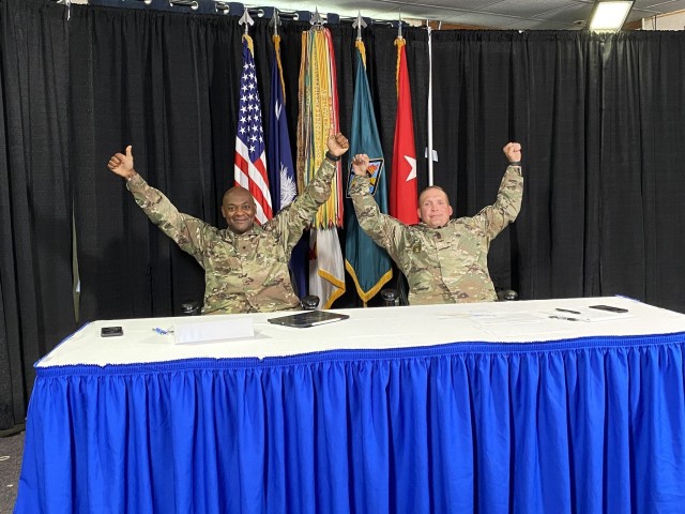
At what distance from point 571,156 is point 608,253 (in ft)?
2.38

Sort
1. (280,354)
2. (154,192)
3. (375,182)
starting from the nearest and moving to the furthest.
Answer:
(280,354), (154,192), (375,182)

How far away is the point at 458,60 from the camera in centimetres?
425

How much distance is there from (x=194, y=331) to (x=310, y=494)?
1.97 feet

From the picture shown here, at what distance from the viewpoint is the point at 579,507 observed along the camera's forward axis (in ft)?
6.27

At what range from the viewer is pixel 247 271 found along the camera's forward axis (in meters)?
3.32

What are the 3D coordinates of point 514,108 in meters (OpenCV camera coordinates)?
(1.15, -1.00, 4.33)

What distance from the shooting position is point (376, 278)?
389 cm

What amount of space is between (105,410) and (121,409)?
0.04 m

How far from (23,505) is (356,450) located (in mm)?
941

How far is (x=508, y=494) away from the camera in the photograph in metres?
1.89

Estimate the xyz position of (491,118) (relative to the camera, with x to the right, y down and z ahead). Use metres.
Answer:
(1.00, -0.93, 4.31)

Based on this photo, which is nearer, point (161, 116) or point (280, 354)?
point (280, 354)

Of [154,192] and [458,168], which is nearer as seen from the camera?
[154,192]

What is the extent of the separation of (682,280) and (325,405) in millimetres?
3791

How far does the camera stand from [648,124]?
14.7ft

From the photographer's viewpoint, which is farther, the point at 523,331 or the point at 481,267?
the point at 481,267

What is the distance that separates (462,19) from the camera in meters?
4.65

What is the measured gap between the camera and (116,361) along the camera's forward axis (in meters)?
1.79

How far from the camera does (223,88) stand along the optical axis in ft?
12.3

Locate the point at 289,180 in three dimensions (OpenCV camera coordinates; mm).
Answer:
(-307, -444, 3740)

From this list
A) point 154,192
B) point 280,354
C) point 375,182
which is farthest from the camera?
point 375,182

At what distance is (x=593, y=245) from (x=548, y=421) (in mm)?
2882
